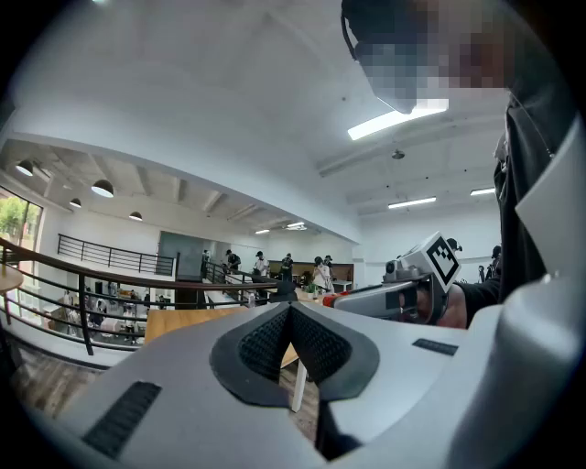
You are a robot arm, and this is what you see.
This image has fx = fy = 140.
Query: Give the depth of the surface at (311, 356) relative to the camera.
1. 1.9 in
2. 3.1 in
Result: 2
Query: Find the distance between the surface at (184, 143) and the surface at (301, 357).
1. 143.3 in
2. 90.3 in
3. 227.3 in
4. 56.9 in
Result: 4
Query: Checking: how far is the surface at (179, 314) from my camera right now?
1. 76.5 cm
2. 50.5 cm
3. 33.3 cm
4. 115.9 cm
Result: 1
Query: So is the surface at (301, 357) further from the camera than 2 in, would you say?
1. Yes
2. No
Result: 1
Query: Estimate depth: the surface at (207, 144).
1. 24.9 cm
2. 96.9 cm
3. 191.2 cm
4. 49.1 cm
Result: 2
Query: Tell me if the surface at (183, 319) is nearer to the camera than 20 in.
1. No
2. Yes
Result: 1
